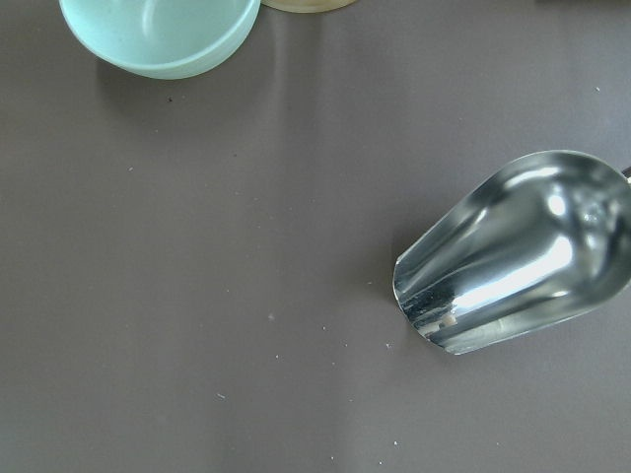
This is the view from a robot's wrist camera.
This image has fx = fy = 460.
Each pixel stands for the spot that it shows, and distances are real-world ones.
spatial distance the spot at pixel 335,229 to the spot at pixel 475,297: 10.3 centimetres
sensor-to-spot at pixel 475,297 distance: 29.1 centimetres
depth to the spot at pixel 556,64: 31.9 centimetres
